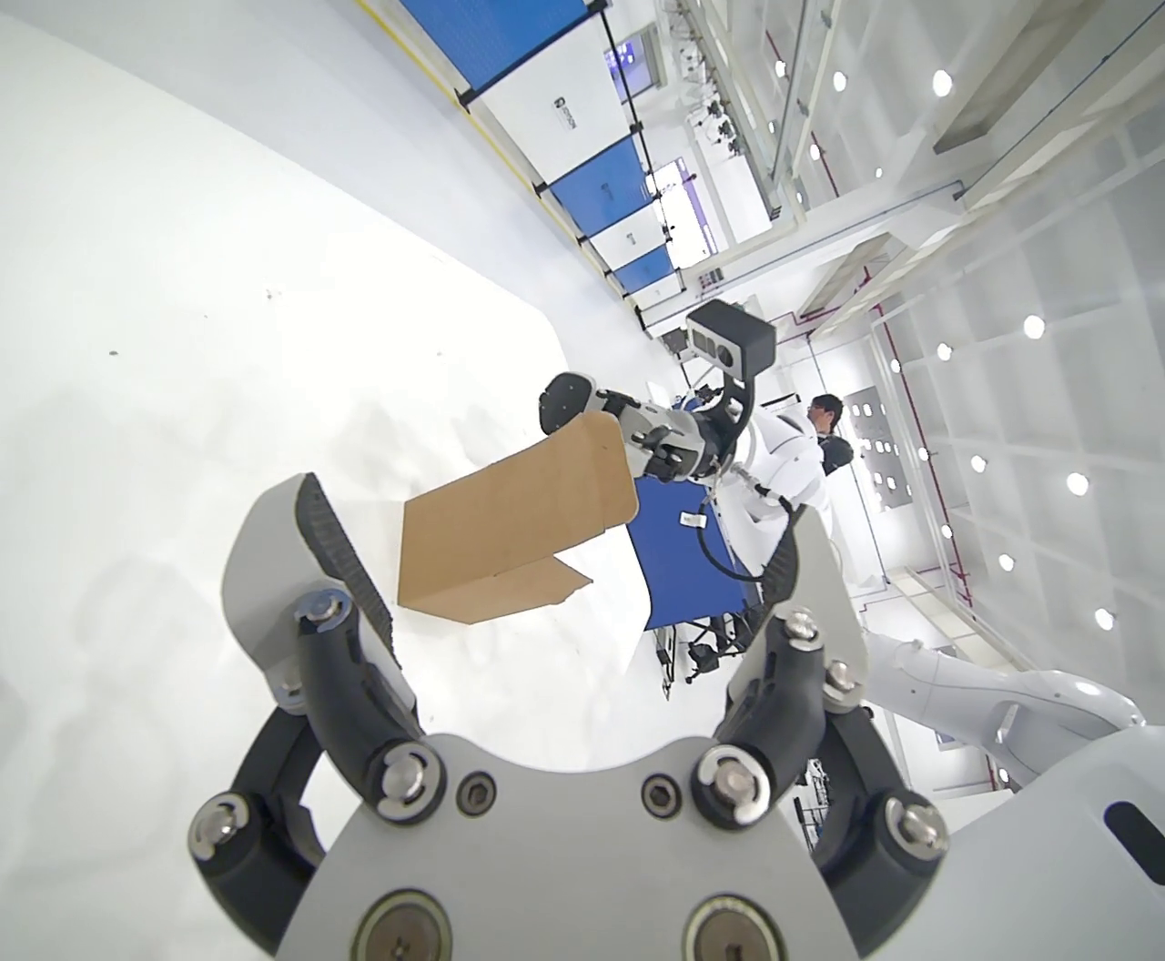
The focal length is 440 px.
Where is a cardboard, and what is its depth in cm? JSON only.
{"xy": [483, 539], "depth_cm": 28.1}
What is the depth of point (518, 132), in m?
3.451
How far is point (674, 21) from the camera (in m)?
4.947
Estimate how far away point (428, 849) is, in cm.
5.2
